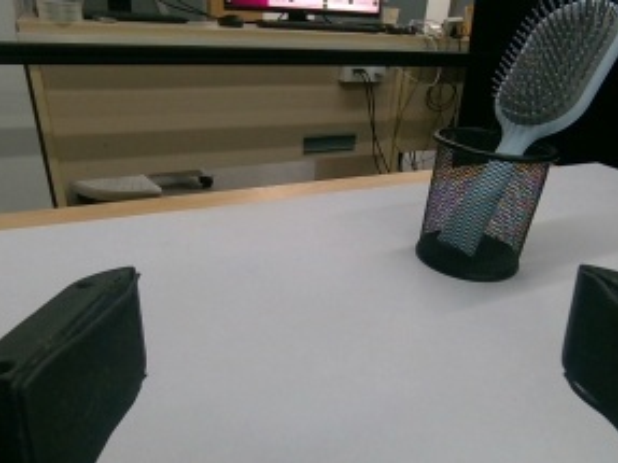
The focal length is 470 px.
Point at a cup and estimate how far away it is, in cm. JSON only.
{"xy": [483, 220], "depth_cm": 33.9}
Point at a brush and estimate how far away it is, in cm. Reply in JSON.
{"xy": [563, 52], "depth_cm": 33.8}
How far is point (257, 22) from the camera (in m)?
1.59
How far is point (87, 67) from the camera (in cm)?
122.6
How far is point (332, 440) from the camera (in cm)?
21.6
